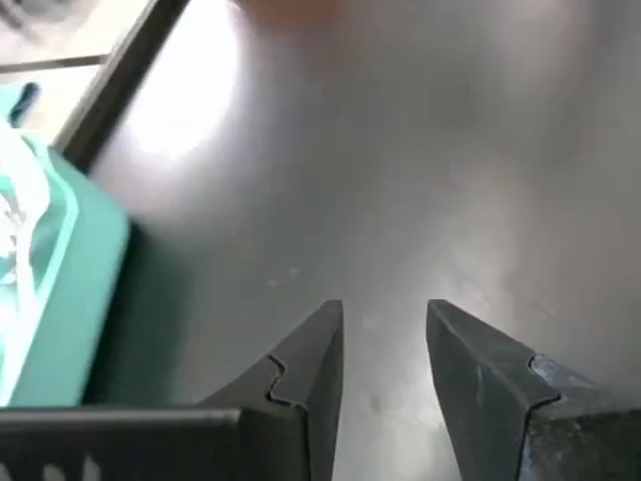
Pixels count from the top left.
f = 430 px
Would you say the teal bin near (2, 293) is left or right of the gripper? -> left
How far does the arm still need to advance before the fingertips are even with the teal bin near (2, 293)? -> about 19.5 cm
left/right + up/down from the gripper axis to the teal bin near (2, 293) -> left 27.2 cm; down 9.0 cm
